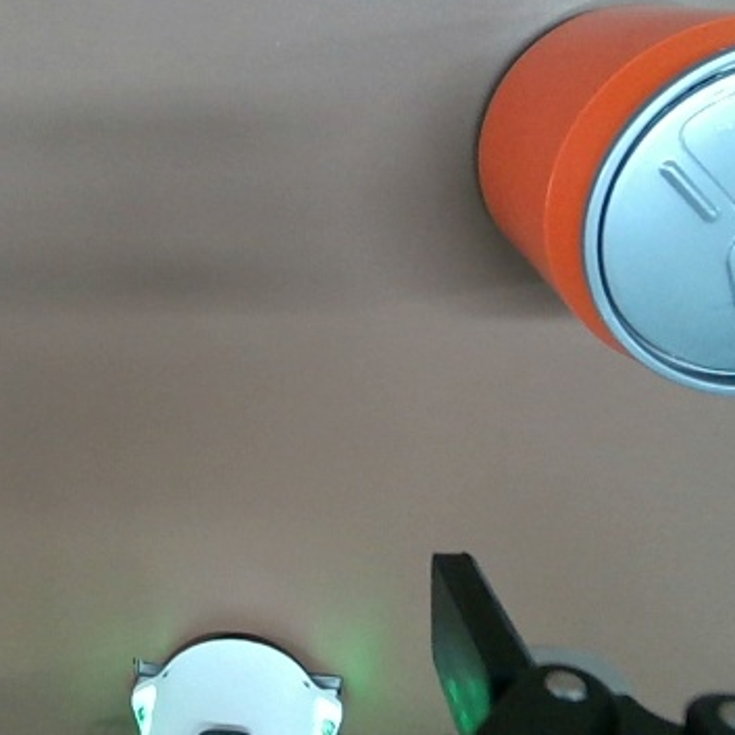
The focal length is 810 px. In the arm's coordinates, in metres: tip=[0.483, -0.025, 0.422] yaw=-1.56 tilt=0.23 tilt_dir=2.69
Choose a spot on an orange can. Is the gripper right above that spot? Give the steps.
Orange can: at (694, 167)
Spot straight below the gripper: (289, 167)
Offset right in the image ≈ 0.184 m
Offset up in the image ≈ 0.041 m
Image right, in the arm's axes = (cos(yaw), sin(yaw)) = (cos(-1.56), sin(-1.56)) = (0.011, -1.000)
Image up, in the arm's axes = (-sin(yaw), cos(yaw)) = (1.000, 0.011)
Move = offset right × image right + offset up × image up = 0.184 × (0.011, -1.000) + 0.041 × (1.000, 0.011) = (0.043, -0.184) m
Goal = tip + move = (0.483, -0.025) + (0.043, -0.184) = (0.526, -0.209) m
Length of the move = √(0.043² + (-0.184)²) = 0.189 m
Lined up (within 0.02 m)? 0.189 ≥ 0.02, so no
